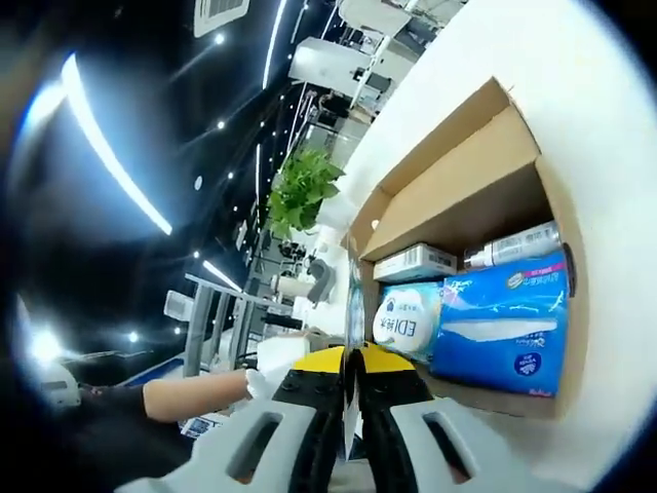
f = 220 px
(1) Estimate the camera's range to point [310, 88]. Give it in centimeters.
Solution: About 453 centimeters.
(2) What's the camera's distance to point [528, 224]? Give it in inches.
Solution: About 6 inches.
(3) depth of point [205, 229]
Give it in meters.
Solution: About 3.24 meters.
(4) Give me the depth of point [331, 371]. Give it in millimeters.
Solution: About 83 millimeters.
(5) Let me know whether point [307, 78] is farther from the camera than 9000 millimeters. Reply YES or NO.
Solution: NO.
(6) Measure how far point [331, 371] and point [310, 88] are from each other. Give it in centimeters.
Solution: About 631 centimeters.
